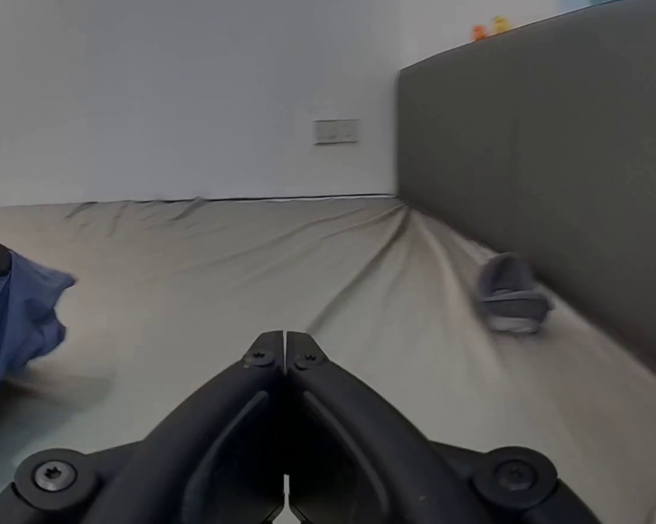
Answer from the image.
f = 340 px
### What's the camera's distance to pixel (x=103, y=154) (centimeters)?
112.1 centimeters.

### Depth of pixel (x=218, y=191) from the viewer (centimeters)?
127.5 centimeters.

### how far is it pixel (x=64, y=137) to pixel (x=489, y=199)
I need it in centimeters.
157.4 centimeters.

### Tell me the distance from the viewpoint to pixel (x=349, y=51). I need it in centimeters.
113.5 centimeters.

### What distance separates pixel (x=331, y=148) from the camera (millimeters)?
1283 millimeters.

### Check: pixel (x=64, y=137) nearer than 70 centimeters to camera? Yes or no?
No.

